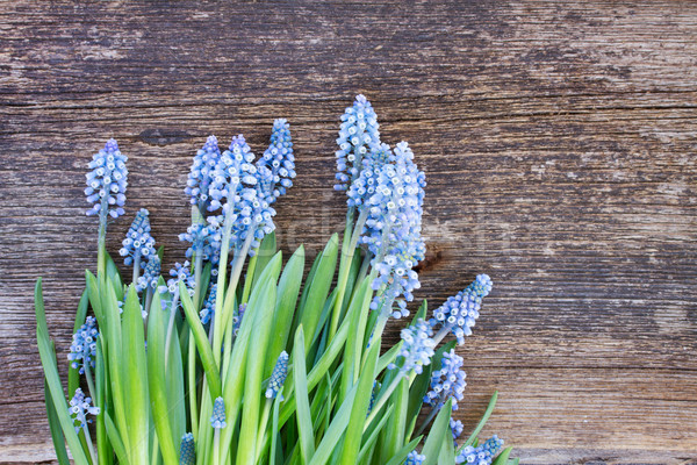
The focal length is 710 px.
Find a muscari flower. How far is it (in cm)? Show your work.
Position in the image: (395, 230)
Opposite edges: (393, 314), (402, 142)
Size in pixels = sqrt((402 - 393)^2 + (314 - 142)^2) = 172 px
Physical size: about 6.8 cm
Depth = focal length * physical size / size in pixels = 710 * 6.8 / 172 = 28.1 cm
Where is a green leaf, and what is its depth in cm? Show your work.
Position in the image: (286, 303)
Opposite edges: (267, 377), (301, 245)
Size in pixels = sqrt((301 - 267)^2 + (377 - 245)^2) = 136 px
Physical size: about 5.8 cm
Depth = focal length * physical size / size in pixels = 710 * 5.8 / 136 = 30.3 cm
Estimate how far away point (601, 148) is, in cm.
35.6
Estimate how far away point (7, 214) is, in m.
0.344
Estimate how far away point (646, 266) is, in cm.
36.0
